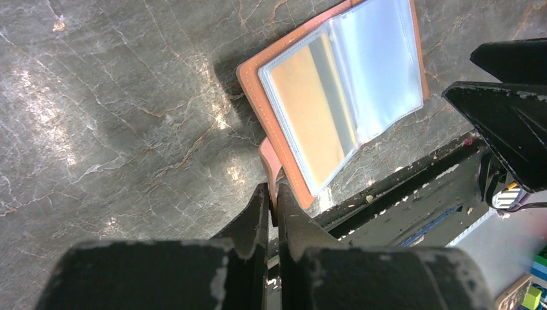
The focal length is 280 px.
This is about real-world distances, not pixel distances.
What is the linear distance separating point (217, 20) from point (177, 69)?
3.3cm

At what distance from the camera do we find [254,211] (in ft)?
0.340

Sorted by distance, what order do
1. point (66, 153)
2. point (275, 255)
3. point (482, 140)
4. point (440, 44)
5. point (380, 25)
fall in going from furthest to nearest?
point (482, 140) > point (440, 44) > point (380, 25) > point (66, 153) > point (275, 255)

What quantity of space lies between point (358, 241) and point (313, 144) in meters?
0.131

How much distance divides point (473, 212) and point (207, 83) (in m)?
0.390

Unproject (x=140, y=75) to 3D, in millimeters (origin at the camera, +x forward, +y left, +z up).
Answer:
(137, 68, 40)

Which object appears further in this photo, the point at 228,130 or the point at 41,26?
the point at 228,130

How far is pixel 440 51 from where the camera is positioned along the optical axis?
24.9 cm

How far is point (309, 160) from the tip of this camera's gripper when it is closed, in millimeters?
43

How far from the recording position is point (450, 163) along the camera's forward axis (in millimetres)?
319

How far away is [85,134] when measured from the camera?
0.132 metres

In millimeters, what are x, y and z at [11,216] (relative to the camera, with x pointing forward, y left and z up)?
(126, 121, -27)

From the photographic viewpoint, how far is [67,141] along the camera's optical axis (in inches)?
5.08

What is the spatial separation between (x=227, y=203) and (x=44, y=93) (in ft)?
0.357

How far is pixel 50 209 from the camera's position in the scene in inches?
5.24

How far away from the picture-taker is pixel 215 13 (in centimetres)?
14.6

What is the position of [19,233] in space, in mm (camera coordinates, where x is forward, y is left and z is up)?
(130, 121, -36)

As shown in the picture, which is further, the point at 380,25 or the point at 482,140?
the point at 482,140

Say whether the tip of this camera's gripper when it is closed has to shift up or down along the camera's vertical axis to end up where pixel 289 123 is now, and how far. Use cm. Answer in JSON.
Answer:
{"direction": "up", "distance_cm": 3.8}

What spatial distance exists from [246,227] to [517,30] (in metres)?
0.386

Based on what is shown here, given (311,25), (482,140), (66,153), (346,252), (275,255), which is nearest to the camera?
(346,252)

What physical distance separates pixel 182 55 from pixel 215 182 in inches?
2.97

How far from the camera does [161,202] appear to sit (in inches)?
6.29

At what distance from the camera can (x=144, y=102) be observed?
141 mm

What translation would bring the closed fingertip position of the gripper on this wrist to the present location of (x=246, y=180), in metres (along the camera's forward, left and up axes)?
(0.035, 0.019, 0.002)

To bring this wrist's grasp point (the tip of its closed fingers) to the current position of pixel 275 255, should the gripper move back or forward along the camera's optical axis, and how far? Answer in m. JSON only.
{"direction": "back", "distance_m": 0.041}

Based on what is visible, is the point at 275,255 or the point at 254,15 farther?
the point at 254,15
